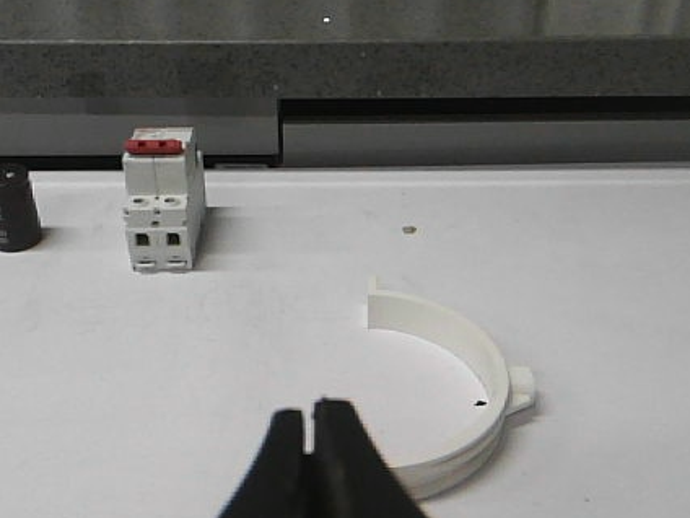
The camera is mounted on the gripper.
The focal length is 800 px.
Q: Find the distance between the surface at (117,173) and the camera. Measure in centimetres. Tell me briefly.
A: 57.2 centimeters from the camera.
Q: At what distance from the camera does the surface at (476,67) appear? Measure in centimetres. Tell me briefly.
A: Around 52.0 centimeters.
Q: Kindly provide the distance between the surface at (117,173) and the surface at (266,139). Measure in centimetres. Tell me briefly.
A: approx 11.0 centimeters
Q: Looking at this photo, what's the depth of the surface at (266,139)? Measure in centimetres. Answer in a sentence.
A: The depth is 57.3 centimeters.
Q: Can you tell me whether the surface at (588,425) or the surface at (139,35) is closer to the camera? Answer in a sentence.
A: The surface at (588,425) is in front.
